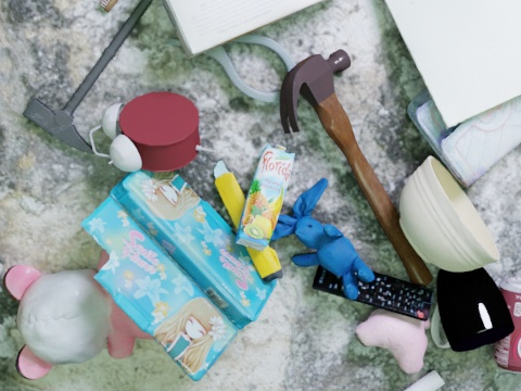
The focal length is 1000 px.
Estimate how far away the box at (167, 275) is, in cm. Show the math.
Opposite edges: (106, 197), (239, 330)
Real size parallel to the image plane ≈ 21.9 cm
Size in the image = √((239 − 106)² + (330 − 197)²) = 188 px
Distance from the camera = focal length × real size ÷ size in the image = 1000 × 21.9 ÷ 188 = 116.5 cm
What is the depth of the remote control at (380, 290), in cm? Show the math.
Opposite edges: (315, 272), (431, 306)
Real size parallel to the image plane ≈ 15.2 cm
Size in the image = √((431 − 315)² + (306 − 272)²) = 121 px
Distance from the camera = focal length × real size ÷ size in the image = 1000 × 15.2 ÷ 121 = 125.6 cm
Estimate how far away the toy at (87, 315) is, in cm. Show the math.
Opposite edges: (22, 336), (152, 336)
Real size parallel to the image plane ≈ 15.6 cm
Size in the image = 152 − 22 = 130 px
Distance from the camera = focal length × real size ÷ size in the image = 1000 × 15.6 ÷ 130 = 120.0 cm
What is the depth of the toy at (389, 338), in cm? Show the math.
Opposite edges: (355, 330), (425, 350)
Real size parallel to the image plane ≈ 9.4 cm
Size in the image = √((425 − 355)² + (350 − 330)²) = 73 px
Distance from the camera = focal length × real size ÷ size in the image = 1000 × 9.4 ÷ 73 = 128.8 cm
